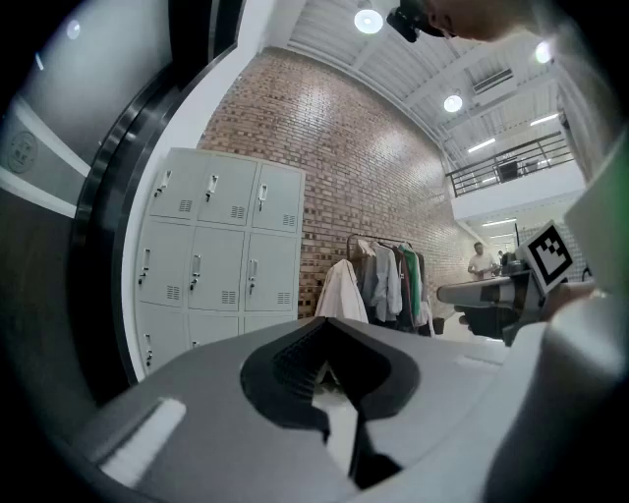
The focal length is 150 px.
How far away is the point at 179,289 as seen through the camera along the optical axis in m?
0.55

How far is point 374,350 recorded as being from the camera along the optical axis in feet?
0.19
